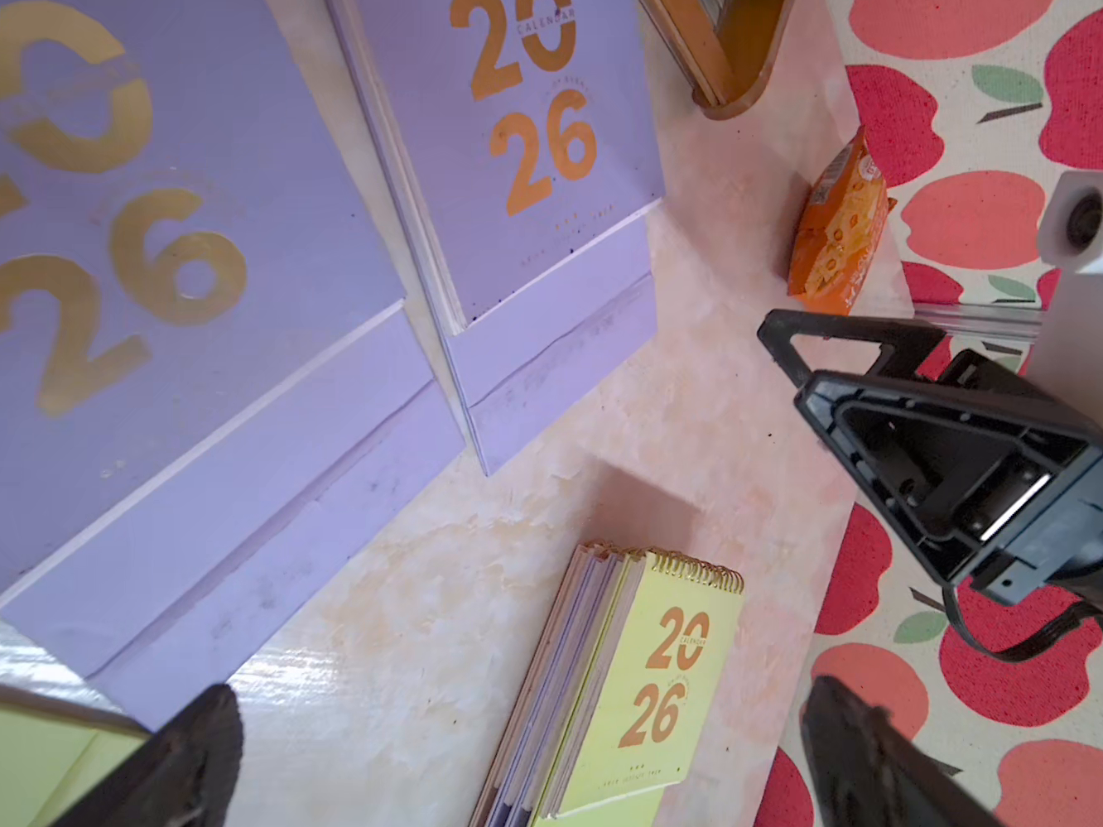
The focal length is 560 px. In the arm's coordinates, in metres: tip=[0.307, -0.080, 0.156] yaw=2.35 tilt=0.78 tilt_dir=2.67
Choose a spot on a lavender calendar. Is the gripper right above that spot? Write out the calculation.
Lavender calendar: pixel (74, 348)
Going straight down, the gripper lands at: (239, 469)
Offset right in the picture ≈ -0.039 m
Offset up in the picture ≈ 0.046 m
Picture right, in the arm's axes = (cos(yaw), sin(yaw)) = (cos(2.35), sin(2.35)) = (-0.703, 0.711)
Picture up, in the arm's axes = (-sin(yaw), cos(yaw)) = (-0.711, -0.703)
Move = offset right × picture right + offset up × picture up = -0.039 × (-0.703, 0.711) + 0.046 × (-0.711, -0.703) = (-0.005, -0.060) m
Goal = tip + move = (0.307, -0.080) + (-0.005, -0.060) = (0.302, -0.140) m
Length of the move = √((-0.005)² + (-0.060)²) = 0.060 m
Lined up (within 0.02 m)? 0.060 ≥ 0.02, so no
